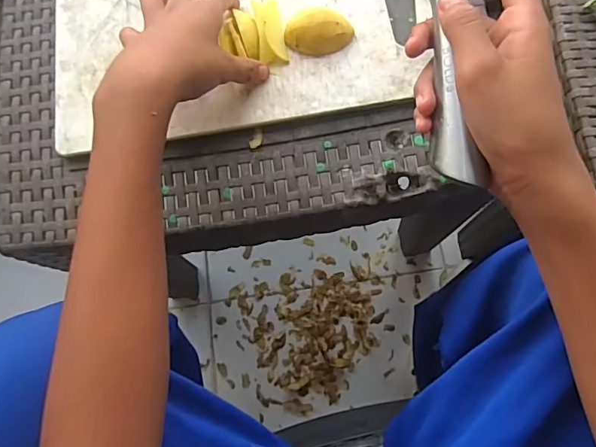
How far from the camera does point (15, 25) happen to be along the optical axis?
0.441 metres

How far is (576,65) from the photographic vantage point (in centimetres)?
39.6

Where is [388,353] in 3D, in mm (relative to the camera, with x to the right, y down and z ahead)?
(147, 205, 787)

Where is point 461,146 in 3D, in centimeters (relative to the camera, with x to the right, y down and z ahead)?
(9.8, -4.7, 27.8)

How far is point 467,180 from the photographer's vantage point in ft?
0.909

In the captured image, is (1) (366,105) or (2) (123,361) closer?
(2) (123,361)

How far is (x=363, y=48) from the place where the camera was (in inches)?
15.80

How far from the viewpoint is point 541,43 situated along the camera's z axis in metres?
0.248

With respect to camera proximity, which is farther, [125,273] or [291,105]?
[291,105]

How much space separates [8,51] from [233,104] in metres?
0.223

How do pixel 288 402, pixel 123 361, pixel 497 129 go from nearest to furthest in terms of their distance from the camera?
1. pixel 497 129
2. pixel 123 361
3. pixel 288 402

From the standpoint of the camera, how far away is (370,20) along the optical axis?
16.01 inches

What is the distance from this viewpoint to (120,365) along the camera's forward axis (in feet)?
0.909

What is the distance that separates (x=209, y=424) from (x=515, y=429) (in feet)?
0.705

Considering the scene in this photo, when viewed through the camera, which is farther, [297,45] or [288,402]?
[288,402]

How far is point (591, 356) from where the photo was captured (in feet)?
0.889

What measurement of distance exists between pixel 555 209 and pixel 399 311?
0.574 m

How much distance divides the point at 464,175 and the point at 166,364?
215mm

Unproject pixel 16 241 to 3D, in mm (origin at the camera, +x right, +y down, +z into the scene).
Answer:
(-228, 12, 397)

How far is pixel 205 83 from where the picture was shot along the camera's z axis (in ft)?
1.059

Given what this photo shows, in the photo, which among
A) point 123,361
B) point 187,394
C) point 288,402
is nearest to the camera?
point 123,361

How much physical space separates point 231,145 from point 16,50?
8.85 inches

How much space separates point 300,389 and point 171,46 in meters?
0.621
